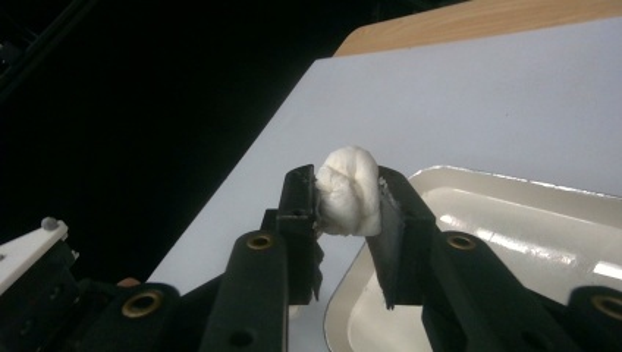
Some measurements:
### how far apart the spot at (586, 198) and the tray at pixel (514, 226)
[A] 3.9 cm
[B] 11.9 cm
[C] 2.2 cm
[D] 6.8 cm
[A]

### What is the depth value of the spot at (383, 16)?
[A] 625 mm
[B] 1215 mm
[B]

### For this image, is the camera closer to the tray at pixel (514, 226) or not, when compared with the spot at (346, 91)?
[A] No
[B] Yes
[B]

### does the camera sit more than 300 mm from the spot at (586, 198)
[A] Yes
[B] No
[B]

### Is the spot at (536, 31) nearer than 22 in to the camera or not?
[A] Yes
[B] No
[A]

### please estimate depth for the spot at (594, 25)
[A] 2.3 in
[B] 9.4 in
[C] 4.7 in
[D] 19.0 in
[B]

